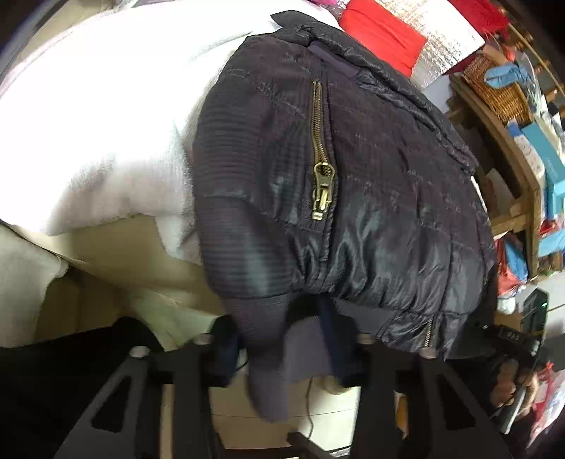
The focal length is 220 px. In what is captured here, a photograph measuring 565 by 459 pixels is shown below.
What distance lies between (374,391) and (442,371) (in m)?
0.028

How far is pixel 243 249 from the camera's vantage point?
7.5cm

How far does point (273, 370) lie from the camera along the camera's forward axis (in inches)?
3.43

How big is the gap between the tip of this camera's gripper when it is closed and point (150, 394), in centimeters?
9.5

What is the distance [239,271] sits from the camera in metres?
0.076

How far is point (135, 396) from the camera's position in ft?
0.126

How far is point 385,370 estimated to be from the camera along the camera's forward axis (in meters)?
0.053

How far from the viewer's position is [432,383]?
0.043 metres

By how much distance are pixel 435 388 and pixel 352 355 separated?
3.3cm

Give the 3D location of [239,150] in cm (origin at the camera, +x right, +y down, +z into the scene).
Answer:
(-1.7, -3.7, 8.3)

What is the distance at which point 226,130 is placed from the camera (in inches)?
3.24

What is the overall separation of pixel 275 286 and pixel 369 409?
5.4 cm

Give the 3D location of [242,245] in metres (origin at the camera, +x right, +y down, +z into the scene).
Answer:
(-0.014, 0.001, 0.075)

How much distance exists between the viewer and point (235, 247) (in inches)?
2.97

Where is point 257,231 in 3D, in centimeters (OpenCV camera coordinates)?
(-0.9, -0.4, 7.9)

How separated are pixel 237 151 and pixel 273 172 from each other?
18 millimetres

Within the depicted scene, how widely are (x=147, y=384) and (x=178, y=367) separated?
1.3 centimetres

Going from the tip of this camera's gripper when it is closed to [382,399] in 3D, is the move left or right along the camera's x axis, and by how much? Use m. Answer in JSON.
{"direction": "right", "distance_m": 0.028}

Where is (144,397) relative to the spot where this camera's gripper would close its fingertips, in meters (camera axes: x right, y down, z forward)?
(-0.038, 0.009, -0.091)

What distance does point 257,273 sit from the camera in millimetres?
77
